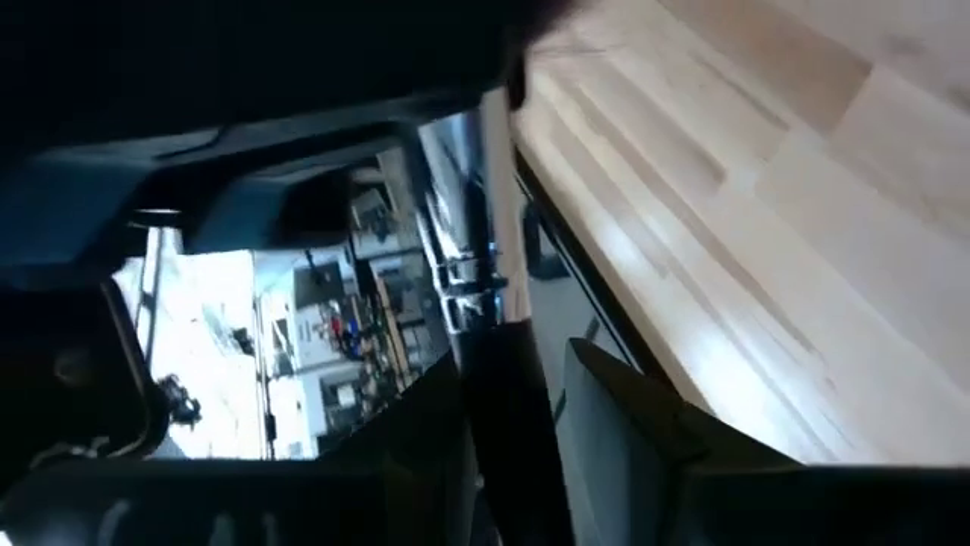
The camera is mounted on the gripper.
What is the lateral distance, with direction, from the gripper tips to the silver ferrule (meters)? left 0.013
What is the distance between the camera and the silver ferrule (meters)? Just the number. 0.074
